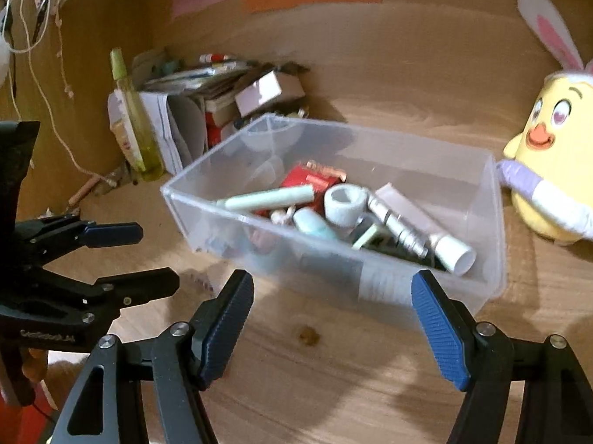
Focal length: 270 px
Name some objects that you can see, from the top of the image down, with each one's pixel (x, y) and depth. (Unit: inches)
1. small white box: [274, 87]; 12.4 in
2. yellow liquid bottle: [140, 148]; 13.0 in
3. red box: [300, 175]; 11.2 in
4. clear plastic bin: [457, 185]; 10.1 in
5. white cylindrical tube: [281, 197]; 9.6 in
6. white tape roll: [344, 203]; 10.4 in
7. silver pen: [414, 241]; 7.0 in
8. white cylindrical tube: [458, 257]; 6.3 in

